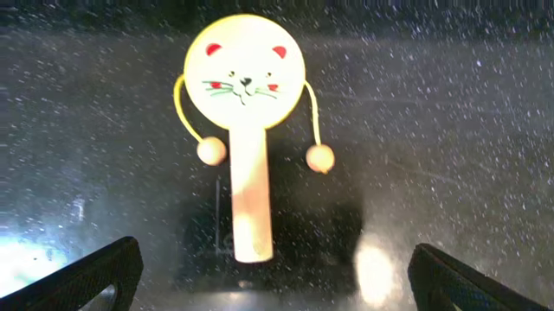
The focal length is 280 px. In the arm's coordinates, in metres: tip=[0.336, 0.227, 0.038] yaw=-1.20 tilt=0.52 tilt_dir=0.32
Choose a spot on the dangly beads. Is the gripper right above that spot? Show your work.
Dangly beads: pixel (319, 157)
Going straight down, the gripper lands at: (275, 234)
Offset right in the picture: about 0.019 m
Offset up in the picture: about 0.031 m
Picture right, in the arm's axes = (cos(yaw), sin(yaw)) = (cos(-1.20), sin(-1.20)) = (0.362, -0.932)
Picture up, in the arm's axes = (-sin(yaw), cos(yaw)) = (0.932, 0.362)
Move = offset right * picture right + offset up * picture up = 0.019 * (0.362, -0.932) + 0.031 * (0.932, 0.362) = (0.036, -0.006) m
New position = tip + move = (0.336, 0.227) + (0.036, -0.006) = (0.372, 0.221) m
Length of the move = sqrt(0.036^2 + (-0.006)^2) = 0.036 m
Lined up (within 0.02 m)? 0.036 >= 0.02, so no
